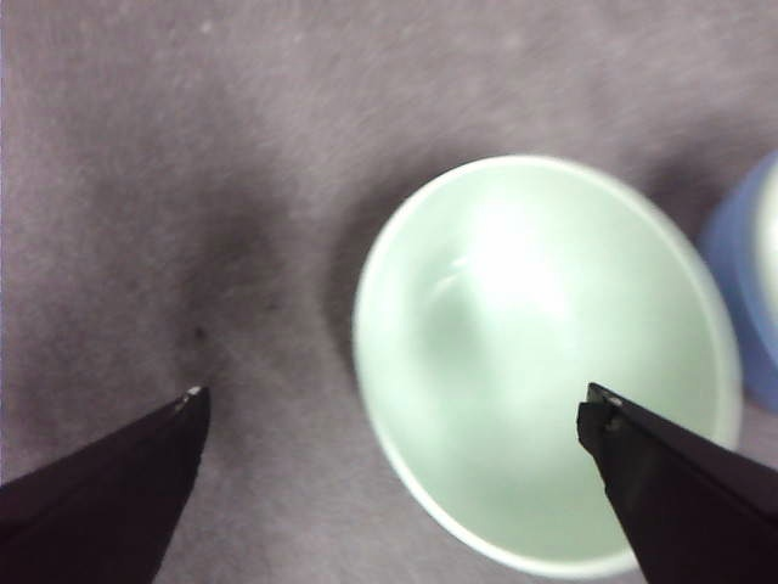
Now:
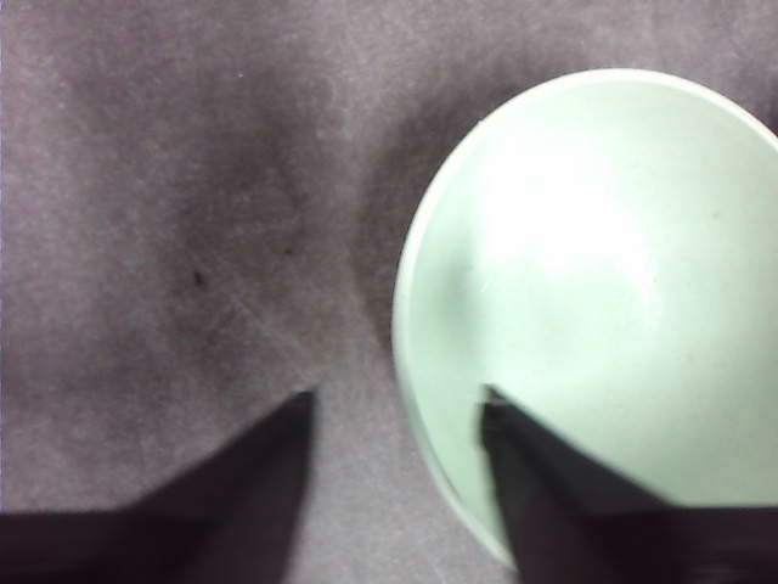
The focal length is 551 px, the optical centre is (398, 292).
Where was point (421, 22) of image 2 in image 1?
[367, 129]
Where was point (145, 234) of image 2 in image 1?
[155, 299]
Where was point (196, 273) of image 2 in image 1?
[197, 328]
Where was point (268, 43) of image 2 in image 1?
[249, 150]
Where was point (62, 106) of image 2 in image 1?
[87, 204]
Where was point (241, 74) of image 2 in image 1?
[228, 174]
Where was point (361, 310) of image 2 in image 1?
[334, 351]
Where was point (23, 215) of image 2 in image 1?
[55, 290]
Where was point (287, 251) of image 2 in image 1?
[271, 306]
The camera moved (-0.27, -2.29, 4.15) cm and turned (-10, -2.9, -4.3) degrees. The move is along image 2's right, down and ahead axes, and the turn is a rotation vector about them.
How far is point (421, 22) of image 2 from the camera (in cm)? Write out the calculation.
Match in image 1: (367, 129)
Lens distortion: small
Without the rotation = (367, 129) rotated by (10, 2.9, 4.3) degrees = (411, 17)
Parallax in x = 411 - 421 = -10 px
Pixels from centre = 411 - 398 = 13 px
Depth = (focal length * move right - pixels from centre * move ahead) / parallax = (551 * (-0.27) - 13 * 4.15) / (-10) = (-148.77 - 53.95) / (-10) = -202.72 / (-10) = 20.3 cm
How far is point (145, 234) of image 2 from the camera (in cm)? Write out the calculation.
Match in image 1: (155, 299)
Lens distortion: small
Without the rotation = (155, 299) rotated by (10, 2.9, 4.3) degrees = (188, 186)
Parallax in y = 186 - 234 = -48 px
Pixels from centre = 186 - 292 = -106 px
Depth = (focal length * move down - pixels from centre * move ahead) / parallax = (551 * (-2.29) - (-106) * 4.15) / (-48) = (-1261.79 - (-439.9)) / (-48) = -821.89 / (-48) = 17.1 cm
